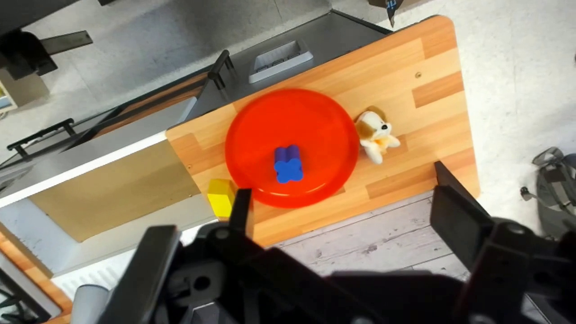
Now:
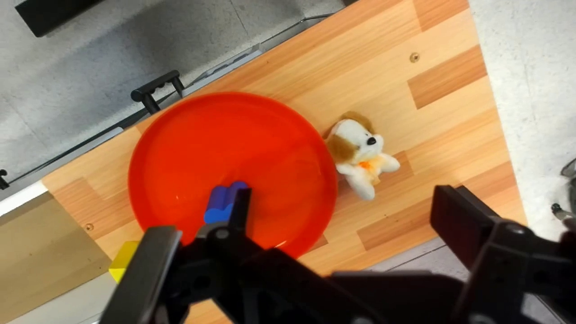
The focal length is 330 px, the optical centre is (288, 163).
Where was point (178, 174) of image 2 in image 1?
[254, 137]
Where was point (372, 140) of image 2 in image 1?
[385, 126]
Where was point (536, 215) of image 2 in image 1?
[506, 195]
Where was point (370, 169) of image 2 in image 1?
[381, 145]
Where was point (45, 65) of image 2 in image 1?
[104, 30]
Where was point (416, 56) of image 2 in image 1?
[419, 74]
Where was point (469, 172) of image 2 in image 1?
[445, 152]
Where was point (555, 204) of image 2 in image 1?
[524, 187]
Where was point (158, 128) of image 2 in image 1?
[247, 106]
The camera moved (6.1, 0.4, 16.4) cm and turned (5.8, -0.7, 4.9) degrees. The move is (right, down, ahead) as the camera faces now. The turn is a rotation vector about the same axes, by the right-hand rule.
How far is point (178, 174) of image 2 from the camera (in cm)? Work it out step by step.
Match in image 1: (254, 137)
Lens distortion: small
Without the rotation = (254, 137) rotated by (-5.8, 0.7, -4.9) degrees = (257, 173)
Shift in x = 257 − 178 = 79 px
Pixels from centre = 257 − 288 = -31 px
Depth = (focal length × move right − pixels from centre × move ahead) ÷ shift = (330 × 6.1 − (-31) × 16.4) ÷ 79 = (2013 − (-508.4)) ÷ 79 = 2521.4 ÷ 79 = 31.9 cm
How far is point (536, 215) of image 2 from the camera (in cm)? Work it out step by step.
Match in image 1: (506, 195)
Lens distortion: small
Without the rotation = (506, 195) rotated by (-5.8, 0.7, -4.9) degrees = (518, 210)
Shift in x = 518 − 536 = -18 px
Pixels from centre = 518 − 288 = 230 px
Depth = (focal length × move right − pixels from centre × move ahead) ÷ shift = (330 × 6.1 − 230 × 16.4) ÷ (-18) = (2013 − 3772) ÷ (-18) = -1759 ÷ (-18) = 97.7 cm
